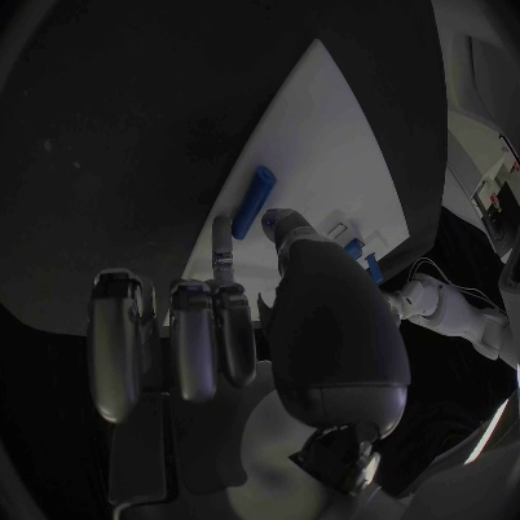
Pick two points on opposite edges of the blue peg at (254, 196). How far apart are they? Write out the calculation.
True span ≈ 5.2 cm
Edges: (234, 238), (268, 170)
Apparent span = √((268 − 234)² + (238 − 170)²) = 76 px
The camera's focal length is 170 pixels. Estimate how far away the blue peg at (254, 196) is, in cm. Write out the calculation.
Distance = focal length × true span / apparent span = 170 × 5.2 / 76 = 11.6 cm
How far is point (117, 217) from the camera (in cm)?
11.1
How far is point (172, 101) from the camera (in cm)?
7.0
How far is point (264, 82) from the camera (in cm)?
7.4
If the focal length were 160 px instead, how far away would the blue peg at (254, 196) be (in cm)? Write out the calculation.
Distance = focal length × true span / apparent span = 160 × 5.2 / 76 = 10.9 cm
